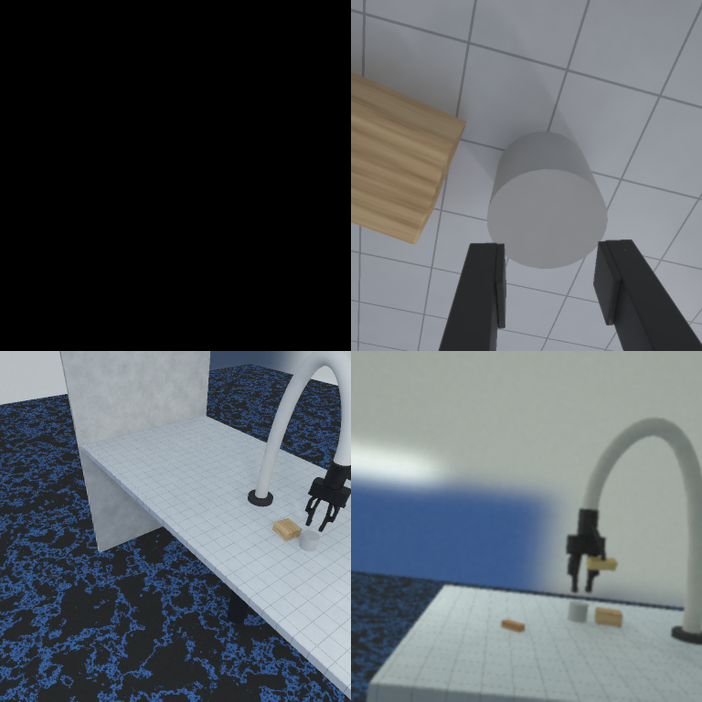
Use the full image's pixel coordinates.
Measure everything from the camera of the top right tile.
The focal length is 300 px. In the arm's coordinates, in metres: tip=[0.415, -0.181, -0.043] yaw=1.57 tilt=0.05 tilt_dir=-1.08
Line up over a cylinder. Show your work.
Cylinder: at (546, 202)
Going straight down, the gripper lands at: (545, 213)
Error right in the picture ≈ 0.000 m
Error up in the picture ≈ 0.005 m
Picture right, in the arm's axes = (cos(yaw), sin(yaw)) = (cos(1.57), sin(1.57)) = (0.001, 1.000)
Picture up, in the arm's axes = (-sin(yaw), cos(yaw)) = (-1.000, 0.001)
Move = error right · picture right + error up · picture up = 0.000 · (0.001, 1.000) + 0.005 · (-1.000, 0.001) = (-0.005, 0.000) m
Goal = tip + move = (0.415, -0.181) + (-0.005, 0.000) = (0.410, -0.181) m
Length of the move = √((-0.005)² + 0.000²) = 0.005 m
Lined up already (within 0.02 m)? 0.005 < 0.02, so yes
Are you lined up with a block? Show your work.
Block: at (365, 151)
Going straight down, the gripper lands at: (545, 213)
Error right in the picture ≈ -0.073 m
Error up in the picture ≈ 0.021 m
Picture right, in the arm's axes = (cos(yaw), sin(yaw)) = (cos(1.57), sin(1.57)) = (0.001, 1.000)
Picture up, in the arm's axes = (-sin(yaw), cos(yaw)) = (-1.000, 0.001)
Move = error right · picture right + error up · picture up = -0.073 · (0.001, 1.000) + 0.021 · (-1.000, 0.001) = (-0.021, -0.073) m
Goal = tip + move = (0.415, -0.181) + (-0.021, -0.073) = (0.394, -0.254) m
Length of the move = √((-0.021)² + (-0.073)²) = 0.076 m
Lined up (within 0.02 m)? 0.076 ≥ 0.02, so no
